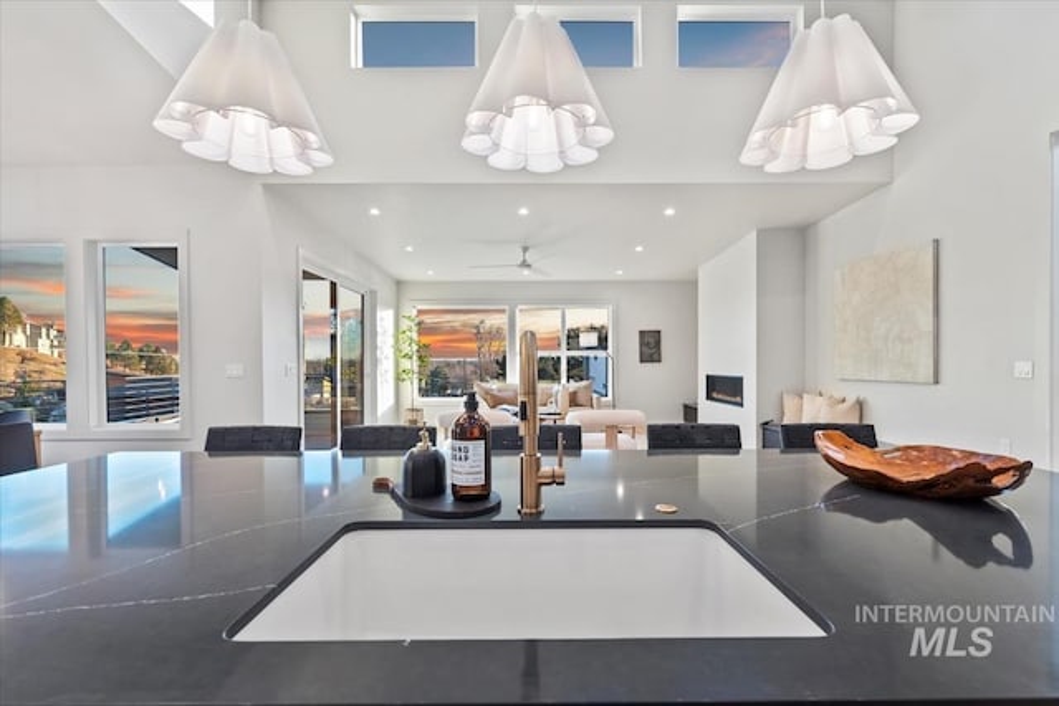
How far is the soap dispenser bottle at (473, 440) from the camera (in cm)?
108.8
